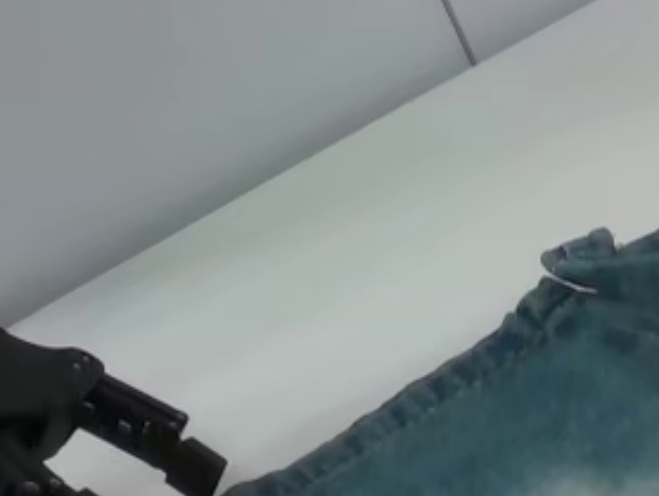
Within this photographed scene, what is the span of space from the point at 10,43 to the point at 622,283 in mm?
417

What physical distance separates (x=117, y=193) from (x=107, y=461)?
258 mm

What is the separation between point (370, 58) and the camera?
0.86m

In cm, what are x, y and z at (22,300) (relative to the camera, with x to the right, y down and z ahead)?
(-18.4, 3.2, 85.2)

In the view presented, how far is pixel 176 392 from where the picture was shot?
65.3cm

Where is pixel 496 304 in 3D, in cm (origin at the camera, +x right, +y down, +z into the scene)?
(6.7, 2.3, 59.4)

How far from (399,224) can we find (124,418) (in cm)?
23.2

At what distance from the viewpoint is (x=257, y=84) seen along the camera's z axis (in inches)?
33.44

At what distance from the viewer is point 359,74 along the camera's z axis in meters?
0.87

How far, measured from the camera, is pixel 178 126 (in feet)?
2.77

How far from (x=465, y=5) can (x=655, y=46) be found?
14.2 cm

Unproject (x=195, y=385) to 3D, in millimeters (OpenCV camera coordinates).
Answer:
(-61, 62, 652)

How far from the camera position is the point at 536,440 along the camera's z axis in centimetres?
49.0

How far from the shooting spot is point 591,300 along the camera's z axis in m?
0.53

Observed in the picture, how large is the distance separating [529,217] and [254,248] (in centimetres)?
17.3

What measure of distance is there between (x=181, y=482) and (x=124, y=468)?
91 millimetres

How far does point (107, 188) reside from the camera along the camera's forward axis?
844mm

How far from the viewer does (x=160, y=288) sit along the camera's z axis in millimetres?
775
